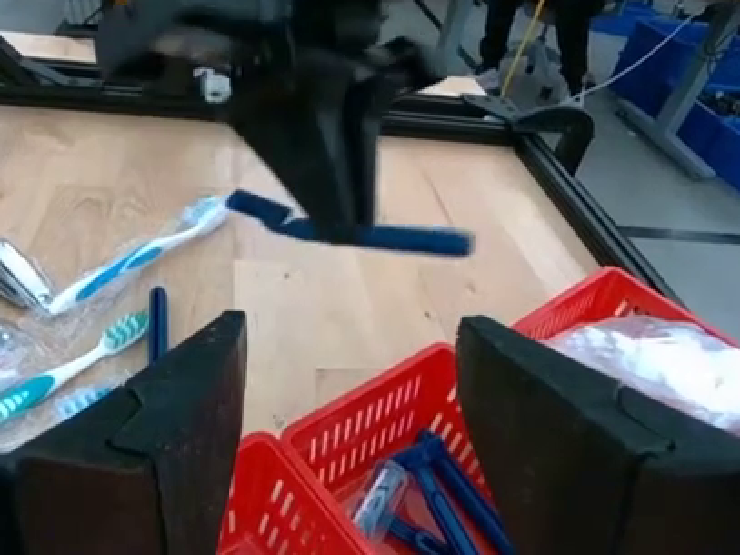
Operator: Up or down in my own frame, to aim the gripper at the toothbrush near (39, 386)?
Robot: down
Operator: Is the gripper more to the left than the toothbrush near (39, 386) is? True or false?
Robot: false
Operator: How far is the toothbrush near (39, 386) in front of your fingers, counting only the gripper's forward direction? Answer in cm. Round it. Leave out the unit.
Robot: 17
